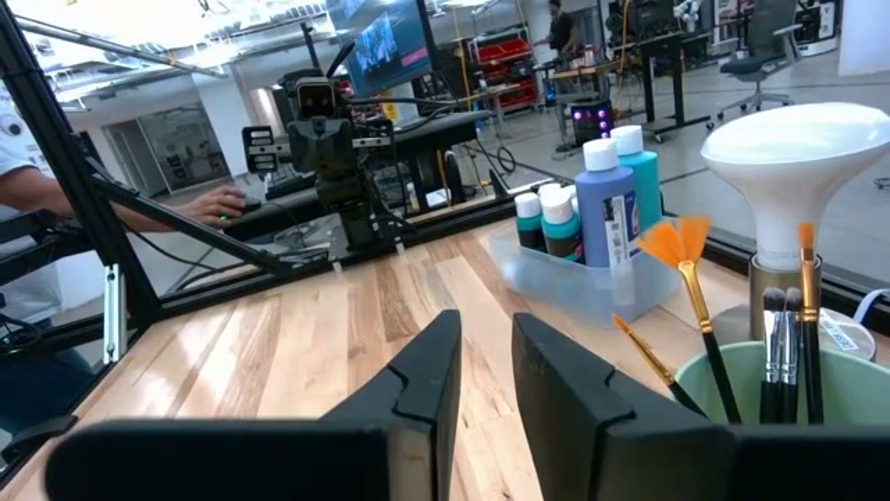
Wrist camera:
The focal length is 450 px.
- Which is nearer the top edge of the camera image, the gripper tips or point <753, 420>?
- The gripper tips.
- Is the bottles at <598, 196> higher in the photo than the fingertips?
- Yes.
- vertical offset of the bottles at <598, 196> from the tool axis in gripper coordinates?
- 3.3 cm down.
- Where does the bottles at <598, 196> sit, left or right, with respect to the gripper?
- Right.
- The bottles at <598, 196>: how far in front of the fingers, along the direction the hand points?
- 27.9 cm.
